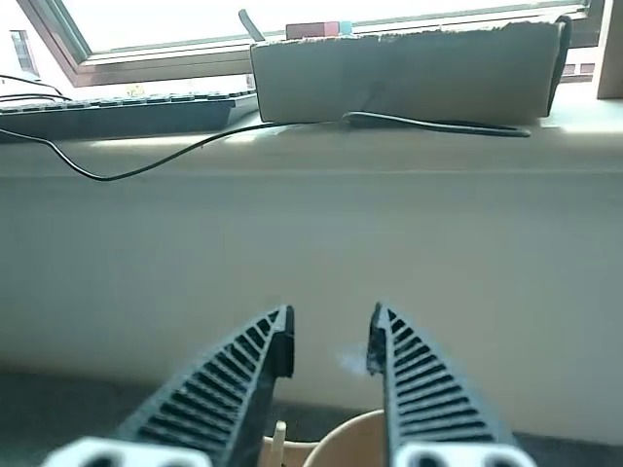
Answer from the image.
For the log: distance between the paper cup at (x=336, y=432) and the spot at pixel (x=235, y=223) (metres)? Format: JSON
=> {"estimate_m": 0.216}
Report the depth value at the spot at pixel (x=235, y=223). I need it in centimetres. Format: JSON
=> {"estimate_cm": 35.3}
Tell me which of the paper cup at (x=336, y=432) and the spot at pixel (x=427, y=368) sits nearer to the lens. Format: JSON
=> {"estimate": "spot at pixel (x=427, y=368)"}
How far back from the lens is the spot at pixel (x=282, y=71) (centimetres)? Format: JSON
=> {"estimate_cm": 27.1}
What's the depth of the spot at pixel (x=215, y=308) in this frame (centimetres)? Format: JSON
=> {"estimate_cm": 40.7}
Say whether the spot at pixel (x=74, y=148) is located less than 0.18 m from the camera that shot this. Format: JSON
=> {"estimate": false}
